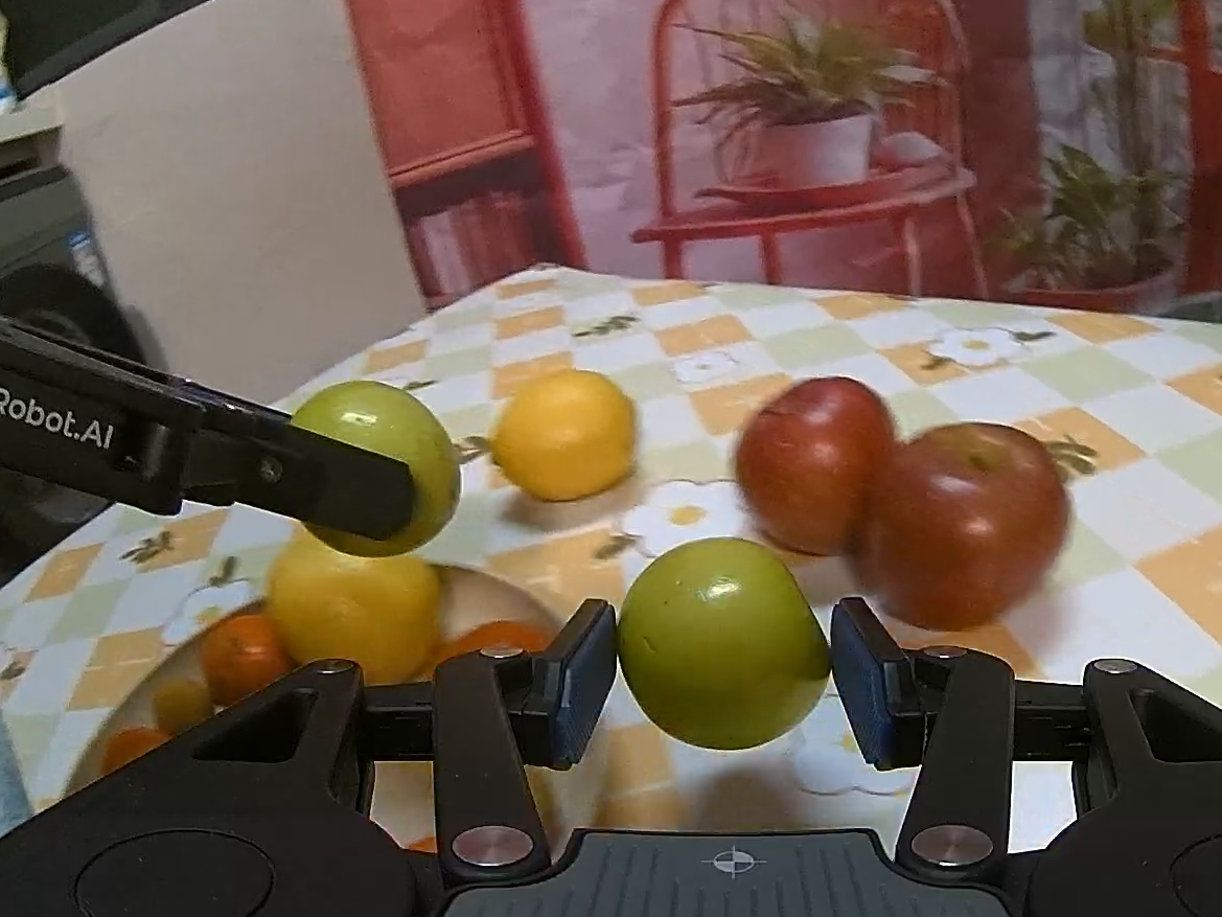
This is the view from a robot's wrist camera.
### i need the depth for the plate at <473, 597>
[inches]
10.0 in.

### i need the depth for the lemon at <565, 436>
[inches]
12.5 in.

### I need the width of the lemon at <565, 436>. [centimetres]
6.1 cm.

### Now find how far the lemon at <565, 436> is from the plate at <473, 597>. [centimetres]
8.7 cm.

